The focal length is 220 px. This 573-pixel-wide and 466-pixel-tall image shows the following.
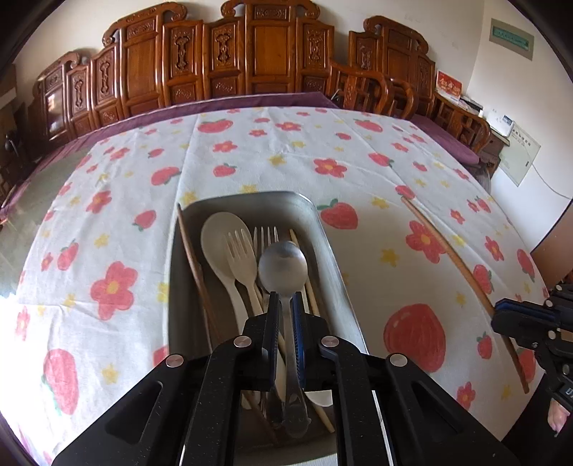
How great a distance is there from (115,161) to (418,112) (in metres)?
1.677

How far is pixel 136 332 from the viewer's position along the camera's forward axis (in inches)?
6.20

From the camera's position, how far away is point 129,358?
0.463 ft

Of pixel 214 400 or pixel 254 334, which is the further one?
pixel 254 334

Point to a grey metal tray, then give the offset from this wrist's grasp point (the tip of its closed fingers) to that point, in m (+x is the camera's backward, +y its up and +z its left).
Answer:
(331, 279), offset (-0.039, 0.007, -0.036)

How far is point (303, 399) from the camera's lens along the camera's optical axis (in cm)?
13.7

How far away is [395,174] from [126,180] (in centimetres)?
46.9

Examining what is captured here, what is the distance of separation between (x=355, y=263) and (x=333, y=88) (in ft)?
3.712

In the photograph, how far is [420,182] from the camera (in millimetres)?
339

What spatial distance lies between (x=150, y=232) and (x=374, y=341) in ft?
0.880

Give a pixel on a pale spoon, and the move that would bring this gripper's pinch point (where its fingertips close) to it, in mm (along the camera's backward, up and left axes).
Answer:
[222, 238], offset (-64, 40, 57)

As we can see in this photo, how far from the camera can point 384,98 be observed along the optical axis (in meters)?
0.594

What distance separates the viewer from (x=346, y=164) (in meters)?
0.344

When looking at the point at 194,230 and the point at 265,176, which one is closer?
the point at 194,230

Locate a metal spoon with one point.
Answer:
[282, 266]

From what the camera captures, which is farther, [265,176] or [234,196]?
[265,176]

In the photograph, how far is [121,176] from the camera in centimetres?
29.8

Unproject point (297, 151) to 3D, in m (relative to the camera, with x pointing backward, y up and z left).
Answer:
(-0.354, 0.158, -0.020)

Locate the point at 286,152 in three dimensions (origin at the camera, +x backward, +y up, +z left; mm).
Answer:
(-350, 153, -1)

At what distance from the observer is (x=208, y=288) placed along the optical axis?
18.9 cm
